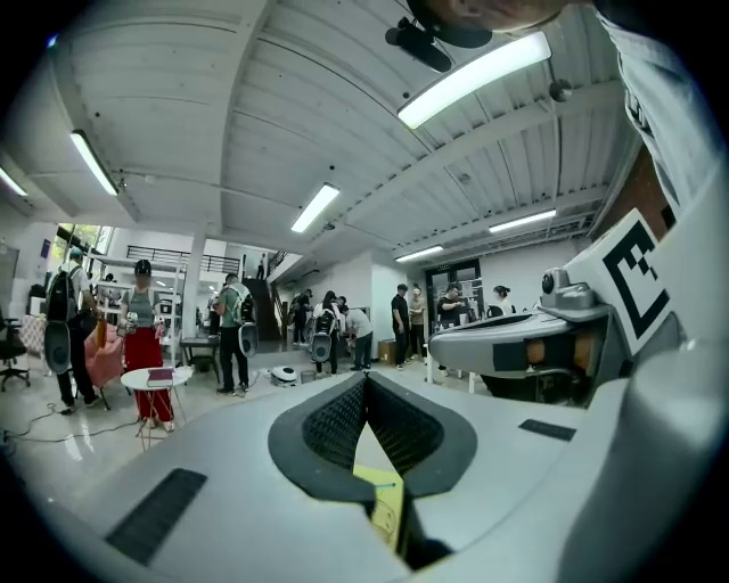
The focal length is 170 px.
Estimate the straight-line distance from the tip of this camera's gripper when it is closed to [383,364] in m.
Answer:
4.33

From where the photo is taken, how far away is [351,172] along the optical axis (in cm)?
211.8

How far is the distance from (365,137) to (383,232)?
2498 millimetres

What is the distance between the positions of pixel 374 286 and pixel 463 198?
2900mm

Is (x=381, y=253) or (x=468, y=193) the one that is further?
(x=381, y=253)

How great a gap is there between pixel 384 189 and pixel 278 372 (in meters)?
3.44

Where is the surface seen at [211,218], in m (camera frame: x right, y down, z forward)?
(-3.053, -1.428, 2.594)

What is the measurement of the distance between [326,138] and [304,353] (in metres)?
4.43

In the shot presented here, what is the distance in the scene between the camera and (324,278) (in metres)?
6.11

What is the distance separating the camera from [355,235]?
4.08 m

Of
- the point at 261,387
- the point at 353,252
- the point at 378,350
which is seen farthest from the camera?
the point at 353,252

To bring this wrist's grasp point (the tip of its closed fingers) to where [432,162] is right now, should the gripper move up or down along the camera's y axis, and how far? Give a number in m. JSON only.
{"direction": "up", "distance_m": 1.646}

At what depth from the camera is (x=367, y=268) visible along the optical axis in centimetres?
470.3

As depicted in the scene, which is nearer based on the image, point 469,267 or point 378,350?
point 378,350

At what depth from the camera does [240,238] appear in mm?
3377

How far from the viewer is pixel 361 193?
2576mm

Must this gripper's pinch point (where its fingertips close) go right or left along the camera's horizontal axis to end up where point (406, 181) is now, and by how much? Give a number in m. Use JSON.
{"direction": "right", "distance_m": 0.556}

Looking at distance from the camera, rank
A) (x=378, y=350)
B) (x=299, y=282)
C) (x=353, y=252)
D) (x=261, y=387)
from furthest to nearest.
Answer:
(x=299, y=282) > (x=353, y=252) > (x=378, y=350) > (x=261, y=387)

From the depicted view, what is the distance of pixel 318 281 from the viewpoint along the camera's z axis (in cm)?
634.7

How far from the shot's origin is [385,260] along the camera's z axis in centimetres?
492.0

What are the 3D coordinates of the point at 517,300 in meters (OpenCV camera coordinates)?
(4.423, 0.298, 4.037)

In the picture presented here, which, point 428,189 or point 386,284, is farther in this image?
point 386,284

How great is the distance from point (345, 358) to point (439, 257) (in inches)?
170.05

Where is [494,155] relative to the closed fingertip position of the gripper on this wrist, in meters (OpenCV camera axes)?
(1.706, -1.835, 1.492)

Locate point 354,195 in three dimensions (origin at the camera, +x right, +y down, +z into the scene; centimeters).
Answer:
(-17.2, -156.6, 263.2)

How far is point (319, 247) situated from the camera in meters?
4.65

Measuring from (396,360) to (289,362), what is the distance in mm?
2612
